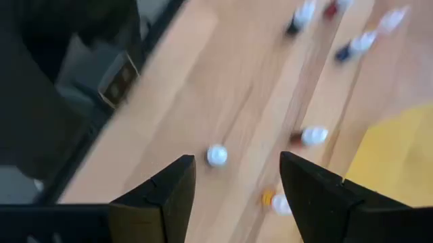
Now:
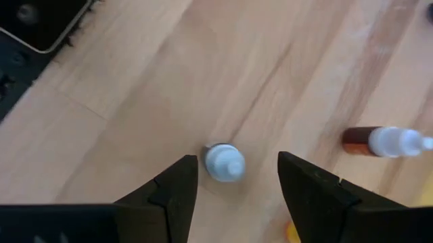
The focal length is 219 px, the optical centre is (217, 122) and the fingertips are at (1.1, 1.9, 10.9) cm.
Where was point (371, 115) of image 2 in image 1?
[308, 120]
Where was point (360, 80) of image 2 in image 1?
[297, 102]
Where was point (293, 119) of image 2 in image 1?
[258, 130]
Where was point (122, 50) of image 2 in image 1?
[154, 99]
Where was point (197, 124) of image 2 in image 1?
[200, 137]
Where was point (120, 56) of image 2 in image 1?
[154, 103]
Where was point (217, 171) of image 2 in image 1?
[214, 162]
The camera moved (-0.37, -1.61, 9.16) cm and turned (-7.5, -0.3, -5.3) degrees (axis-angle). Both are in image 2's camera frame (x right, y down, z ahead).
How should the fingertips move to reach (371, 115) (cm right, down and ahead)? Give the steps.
Same point in image 1: (308, 120)
Lens distortion: small
Corrected for the turn = (308, 120) rotated by (7.5, 0.3, 5.3) degrees = (311, 100)
Parallax in x = 311 - 371 = -60 px
Pixels from centre = 311 - 217 = 94 px
Depth = (focal length * move right - pixels from centre * move ahead) / parallax = (219 * (-0.37) - 94 * 9.16) / (-60) = (-81.03 - 861.04) / (-60) = -942.07 / (-60) = 15.7 cm
Right of the camera ~ 11.2 cm
Down from the camera ~ -0.5 cm
From the fingertips = (right, down, depth) - fingertips = (11.2, -0.5, 15.7) - (1.1, 1.9, 10.9) = (10.1, -2.4, 4.8) cm
Between the fingers? no
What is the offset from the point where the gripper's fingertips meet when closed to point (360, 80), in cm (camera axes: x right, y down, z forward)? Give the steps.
Same point in image 1: (297, 102)
Lens distortion: small
Corrected for the turn = (297, 102) rotated by (7.5, 0.3, 5.3) degrees = (303, 80)
Parallax in x = 303 - 360 = -57 px
Pixels from centre = 303 - 217 = 86 px
Depth = (focal length * move right - pixels from centre * move ahead) / parallax = (219 * (-0.37) - 86 * 9.16) / (-57) = (-81.03 - 787.76) / (-57) = -868.79 / (-57) = 15.2 cm
Right of the camera = (x - centre x) * depth / focal length = (360 - 217) * 15.2 / 219 = 9.9 cm
Down from the camera = (y - centre y) * depth / focal length = (80 - 122) * 15.2 / 219 = -2.9 cm
From the fingertips = (right, down, depth) - fingertips = (9.9, -2.9, 15.2) - (1.1, 1.9, 10.9) = (8.8, -4.8, 4.3) cm
Between the fingers? no
